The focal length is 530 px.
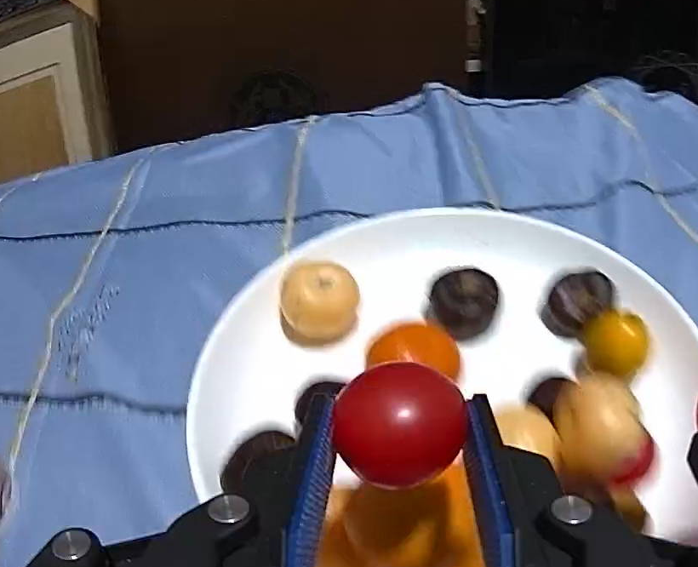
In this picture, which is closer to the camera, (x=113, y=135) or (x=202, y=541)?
(x=202, y=541)

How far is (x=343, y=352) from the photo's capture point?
0.279 metres

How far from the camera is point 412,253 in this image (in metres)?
0.313

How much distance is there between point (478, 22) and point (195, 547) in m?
1.235

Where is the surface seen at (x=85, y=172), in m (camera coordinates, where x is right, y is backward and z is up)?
(-0.262, -0.463, 0.108)

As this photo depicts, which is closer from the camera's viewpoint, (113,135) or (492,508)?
(492,508)

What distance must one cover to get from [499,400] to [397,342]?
65mm

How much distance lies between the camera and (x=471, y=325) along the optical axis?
266 mm

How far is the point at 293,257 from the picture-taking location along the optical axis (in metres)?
0.294

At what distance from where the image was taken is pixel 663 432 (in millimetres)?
217

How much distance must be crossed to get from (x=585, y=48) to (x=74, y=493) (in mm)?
1224

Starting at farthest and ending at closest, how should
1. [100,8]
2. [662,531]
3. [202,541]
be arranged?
[100,8]
[662,531]
[202,541]

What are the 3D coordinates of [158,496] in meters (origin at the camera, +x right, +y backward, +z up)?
(-0.094, -0.228, -0.102)

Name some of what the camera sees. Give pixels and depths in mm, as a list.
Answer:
- white plate (670, 310): 244 mm
- blue cloth (82, 267): 361 mm
- red cherry tomato (399, 422): 102 mm

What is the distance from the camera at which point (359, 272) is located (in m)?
0.305

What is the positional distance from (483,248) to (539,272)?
0.122 ft

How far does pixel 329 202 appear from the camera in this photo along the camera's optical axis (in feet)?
1.281

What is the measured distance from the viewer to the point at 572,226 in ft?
1.156
